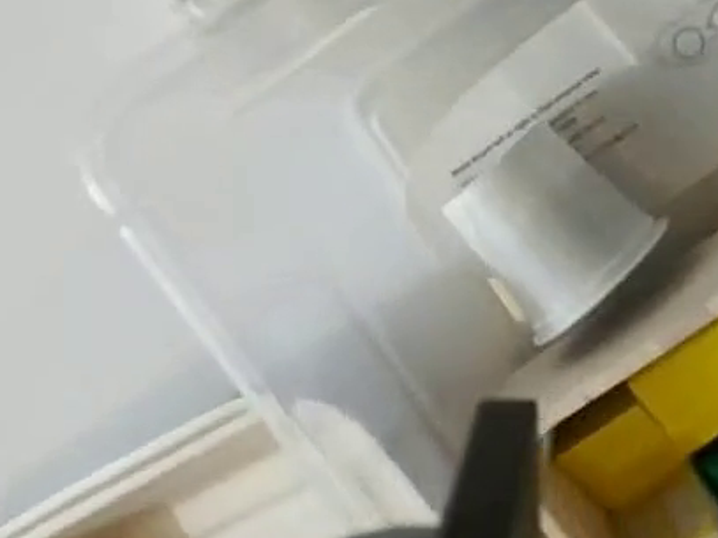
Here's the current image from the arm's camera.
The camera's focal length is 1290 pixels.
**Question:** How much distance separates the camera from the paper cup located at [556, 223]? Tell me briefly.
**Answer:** Measured from the camera, the paper cup located at [556, 223] is 0.336 m away.

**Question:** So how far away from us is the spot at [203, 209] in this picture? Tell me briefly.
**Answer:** In camera coordinates, the spot at [203, 209] has a depth of 0.404 m.

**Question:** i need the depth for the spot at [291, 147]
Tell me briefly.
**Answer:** In camera coordinates, the spot at [291, 147] has a depth of 0.394 m.

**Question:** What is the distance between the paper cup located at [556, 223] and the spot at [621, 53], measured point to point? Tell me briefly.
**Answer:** Between the paper cup located at [556, 223] and the spot at [621, 53], the distance is 0.057 m.

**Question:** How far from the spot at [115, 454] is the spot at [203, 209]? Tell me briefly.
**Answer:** Going straight from the spot at [203, 209] to the spot at [115, 454] covers 0.086 m.

